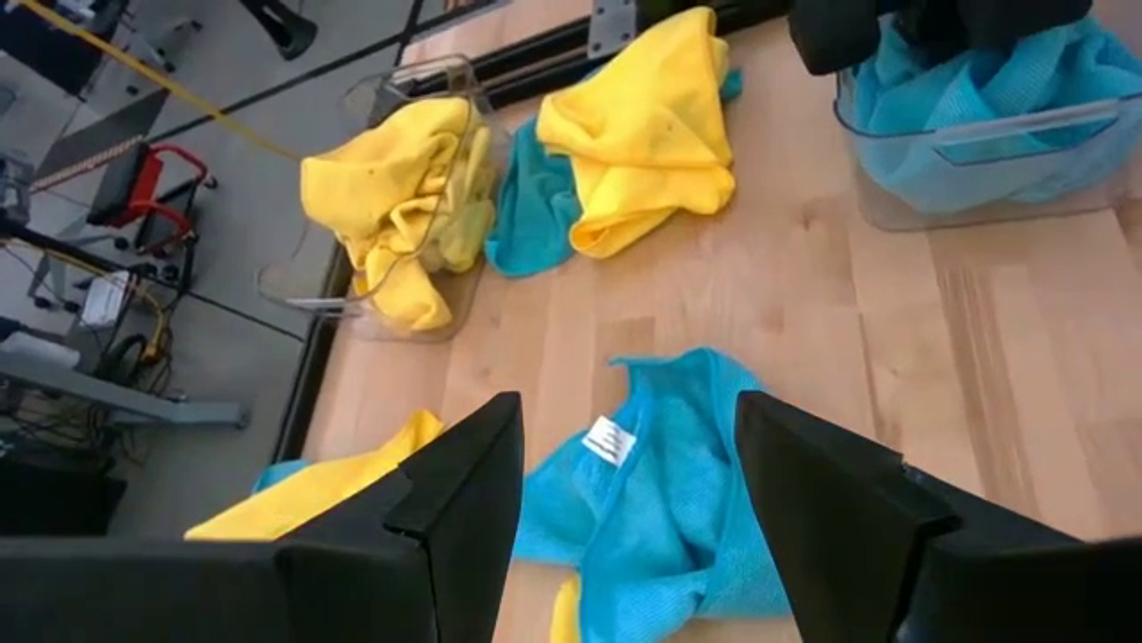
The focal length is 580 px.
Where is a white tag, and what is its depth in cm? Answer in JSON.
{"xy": [609, 440], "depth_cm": 33.8}
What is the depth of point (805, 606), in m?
0.081
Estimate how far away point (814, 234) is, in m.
0.410
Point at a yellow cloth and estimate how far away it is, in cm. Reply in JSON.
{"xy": [405, 172], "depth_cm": 49.2}
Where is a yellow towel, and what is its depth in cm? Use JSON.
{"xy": [636, 125], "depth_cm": 44.9}
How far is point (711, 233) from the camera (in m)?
0.450
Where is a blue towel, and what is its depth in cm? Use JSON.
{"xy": [648, 520], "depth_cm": 32.7}
